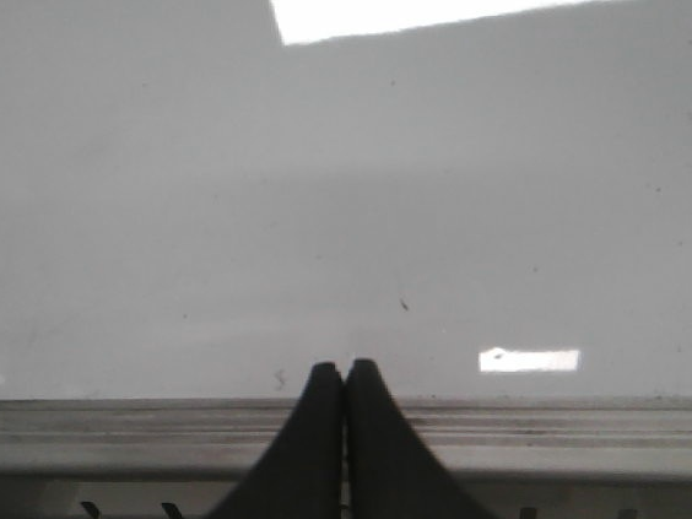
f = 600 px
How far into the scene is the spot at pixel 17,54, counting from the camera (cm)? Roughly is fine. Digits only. 19
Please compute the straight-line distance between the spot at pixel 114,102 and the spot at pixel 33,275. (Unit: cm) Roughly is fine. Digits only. 6
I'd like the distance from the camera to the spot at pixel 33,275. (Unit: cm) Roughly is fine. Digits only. 18
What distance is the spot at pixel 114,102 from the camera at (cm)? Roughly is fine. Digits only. 18
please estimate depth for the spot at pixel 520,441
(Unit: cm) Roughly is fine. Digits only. 16
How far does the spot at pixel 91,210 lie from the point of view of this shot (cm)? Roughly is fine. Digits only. 18
